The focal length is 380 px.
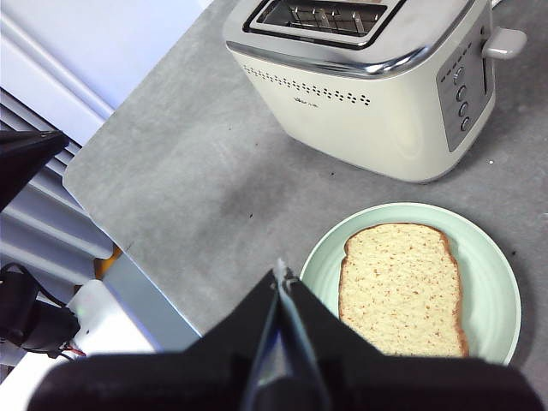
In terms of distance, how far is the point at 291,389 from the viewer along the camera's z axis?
0.297 feet

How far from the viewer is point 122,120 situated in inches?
31.03

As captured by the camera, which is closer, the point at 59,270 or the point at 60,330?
the point at 60,330

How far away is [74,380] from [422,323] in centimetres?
33.5

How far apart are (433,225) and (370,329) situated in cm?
12.0

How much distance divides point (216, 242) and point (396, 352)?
271 millimetres

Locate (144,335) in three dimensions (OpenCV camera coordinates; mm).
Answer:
(-176, 169, 499)

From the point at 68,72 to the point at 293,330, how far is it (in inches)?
55.14

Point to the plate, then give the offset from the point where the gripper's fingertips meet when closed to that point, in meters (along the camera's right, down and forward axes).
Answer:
(495,282), offset (0.188, 0.040, 0.218)

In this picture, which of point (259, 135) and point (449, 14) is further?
point (259, 135)

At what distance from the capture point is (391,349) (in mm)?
342

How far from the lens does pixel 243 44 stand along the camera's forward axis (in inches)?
15.45

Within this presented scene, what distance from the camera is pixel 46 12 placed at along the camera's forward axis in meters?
1.127

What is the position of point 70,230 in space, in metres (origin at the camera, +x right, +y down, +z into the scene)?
(-0.797, 0.101, 1.472)

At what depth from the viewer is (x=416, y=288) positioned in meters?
0.357

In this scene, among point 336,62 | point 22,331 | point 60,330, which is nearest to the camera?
point 336,62

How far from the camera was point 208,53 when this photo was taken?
2.536 feet

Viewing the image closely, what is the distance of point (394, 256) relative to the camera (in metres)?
0.381
